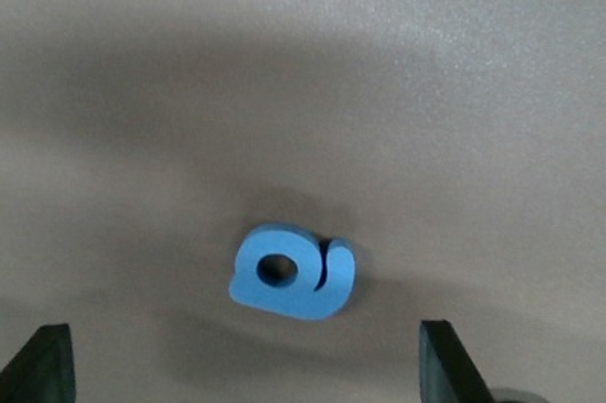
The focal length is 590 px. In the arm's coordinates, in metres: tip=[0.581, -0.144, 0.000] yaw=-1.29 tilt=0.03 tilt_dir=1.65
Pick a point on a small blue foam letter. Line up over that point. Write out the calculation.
Small blue foam letter: pixel (311, 291)
Going straight down, the gripper lands at: (248, 325)
Offset right in the picture ≈ 0.018 m
Offset up in the picture ≈ 0.011 m
Picture right, in the arm's axes = (cos(yaw), sin(yaw)) = (cos(-1.29), sin(-1.29)) = (0.277, -0.961)
Picture up, in the arm's axes = (-sin(yaw), cos(yaw)) = (0.961, 0.277)
Move = offset right × picture right + offset up × picture up = 0.018 × (0.277, -0.961) + 0.011 × (0.961, 0.277) = (0.016, -0.014) m
New position = tip + move = (0.581, -0.144) + (0.016, -0.014) = (0.597, -0.158) m
Length of the move = √(0.016² + (-0.014)²) = 0.021 m
Lined up before moving (within 0.02 m)? 0.021 ≥ 0.02, so no
